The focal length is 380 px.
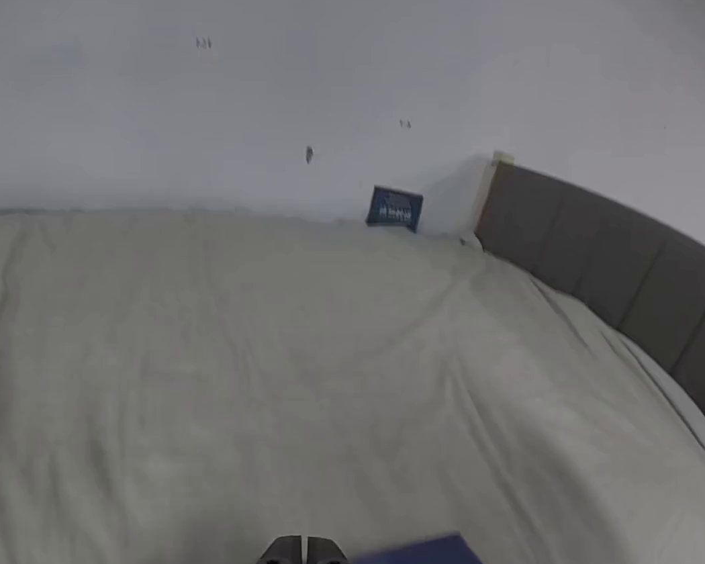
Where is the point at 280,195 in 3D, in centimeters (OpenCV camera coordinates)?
(-20.6, -26.2, 112.0)

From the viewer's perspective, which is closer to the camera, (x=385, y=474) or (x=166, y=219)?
(x=385, y=474)

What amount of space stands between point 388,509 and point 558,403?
328mm

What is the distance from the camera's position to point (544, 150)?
4.381 ft

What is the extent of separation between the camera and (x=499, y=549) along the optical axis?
24.1 cm

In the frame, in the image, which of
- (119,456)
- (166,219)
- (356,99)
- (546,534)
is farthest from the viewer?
(356,99)

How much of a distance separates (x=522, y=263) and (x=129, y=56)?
1.20 meters

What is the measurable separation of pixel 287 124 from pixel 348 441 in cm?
95.8

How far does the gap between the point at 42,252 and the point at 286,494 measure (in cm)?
59.3

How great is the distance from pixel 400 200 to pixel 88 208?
0.95 meters

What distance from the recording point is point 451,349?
1.673 feet

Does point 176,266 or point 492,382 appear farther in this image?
point 176,266

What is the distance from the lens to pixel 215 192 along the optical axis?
1.05 meters

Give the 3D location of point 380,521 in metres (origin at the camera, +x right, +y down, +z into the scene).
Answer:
(0.025, 0.176, 0.245)

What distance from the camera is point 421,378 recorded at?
1.419 ft

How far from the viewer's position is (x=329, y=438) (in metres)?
0.31

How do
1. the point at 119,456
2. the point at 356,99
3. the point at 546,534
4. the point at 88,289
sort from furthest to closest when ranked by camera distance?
the point at 356,99 → the point at 88,289 → the point at 546,534 → the point at 119,456

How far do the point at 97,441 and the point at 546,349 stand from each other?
0.64 m

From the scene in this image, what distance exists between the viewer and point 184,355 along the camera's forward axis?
0.36 meters

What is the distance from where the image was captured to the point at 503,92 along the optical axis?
3.920 ft

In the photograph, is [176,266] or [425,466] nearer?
[425,466]

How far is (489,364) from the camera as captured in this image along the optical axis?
1.642 feet

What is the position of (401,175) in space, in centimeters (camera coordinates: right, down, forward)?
(16.0, -34.6, 121.7)
